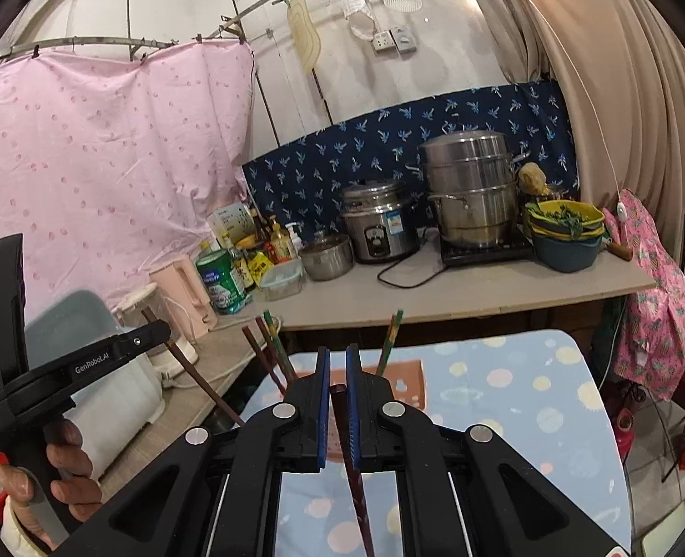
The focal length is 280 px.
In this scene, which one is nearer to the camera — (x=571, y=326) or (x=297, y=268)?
(x=571, y=326)

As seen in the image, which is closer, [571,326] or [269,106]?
[571,326]

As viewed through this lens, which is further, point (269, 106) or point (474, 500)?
point (269, 106)

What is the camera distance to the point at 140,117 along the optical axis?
0.703 m

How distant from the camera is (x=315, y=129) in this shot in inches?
45.54

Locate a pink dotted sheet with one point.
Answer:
(101, 162)

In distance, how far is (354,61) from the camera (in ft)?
3.147

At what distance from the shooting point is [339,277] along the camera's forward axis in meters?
0.950

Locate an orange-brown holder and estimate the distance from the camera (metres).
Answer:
(405, 376), 0.348 metres

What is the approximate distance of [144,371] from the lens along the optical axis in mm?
440

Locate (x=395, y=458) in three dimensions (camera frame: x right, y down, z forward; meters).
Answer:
(0.014, 0.048, 0.063)

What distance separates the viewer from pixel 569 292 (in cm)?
49.9

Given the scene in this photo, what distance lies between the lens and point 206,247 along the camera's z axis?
40.21 inches

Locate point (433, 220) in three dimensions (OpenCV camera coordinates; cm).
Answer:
(37.3, -24.0, 109.7)

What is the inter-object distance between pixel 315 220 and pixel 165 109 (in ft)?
2.802

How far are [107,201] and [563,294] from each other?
1.244 m

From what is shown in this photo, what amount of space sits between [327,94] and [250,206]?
65.8 cm

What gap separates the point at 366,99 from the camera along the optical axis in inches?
40.74

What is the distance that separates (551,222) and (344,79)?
1.006 m

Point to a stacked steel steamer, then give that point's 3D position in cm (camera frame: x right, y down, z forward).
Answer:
(469, 189), at (32.9, -23.1, 65.4)
